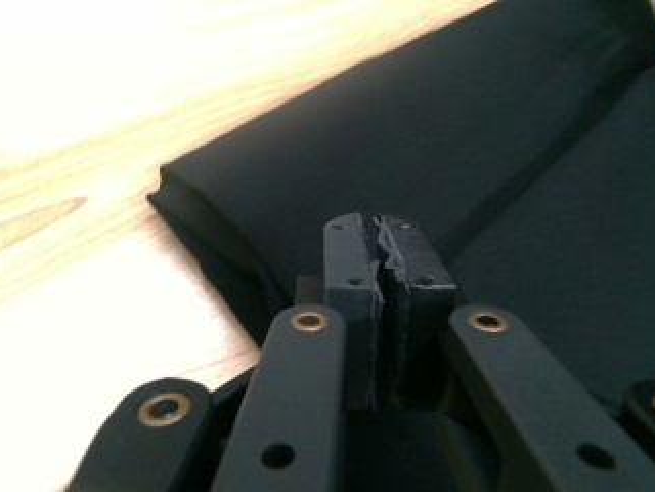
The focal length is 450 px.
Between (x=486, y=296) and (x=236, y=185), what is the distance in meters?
0.100

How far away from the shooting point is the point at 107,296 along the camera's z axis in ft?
0.445

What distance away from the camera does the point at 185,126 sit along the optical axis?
169mm

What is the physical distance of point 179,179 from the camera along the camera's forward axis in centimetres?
14.8

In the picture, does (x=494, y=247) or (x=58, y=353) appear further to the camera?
(x=494, y=247)

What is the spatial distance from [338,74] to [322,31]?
0.032 metres

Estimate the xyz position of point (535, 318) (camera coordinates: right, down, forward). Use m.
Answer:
(0.078, 0.027, 0.166)

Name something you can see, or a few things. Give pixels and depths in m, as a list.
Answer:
- cloth (506,154): 0.200 m

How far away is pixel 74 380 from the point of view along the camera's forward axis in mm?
124

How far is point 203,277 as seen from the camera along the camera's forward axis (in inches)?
5.75

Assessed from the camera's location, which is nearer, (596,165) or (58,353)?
(58,353)

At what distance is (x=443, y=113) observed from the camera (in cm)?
20.3

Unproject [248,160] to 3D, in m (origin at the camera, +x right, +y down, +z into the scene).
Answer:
(-0.029, -0.031, 0.162)

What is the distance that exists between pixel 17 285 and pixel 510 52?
24.5 cm

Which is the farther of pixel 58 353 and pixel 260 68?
pixel 260 68

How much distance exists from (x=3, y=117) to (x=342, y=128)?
12.1 centimetres

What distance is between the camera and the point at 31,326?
126 mm

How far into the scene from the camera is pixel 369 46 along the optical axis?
22.3 cm
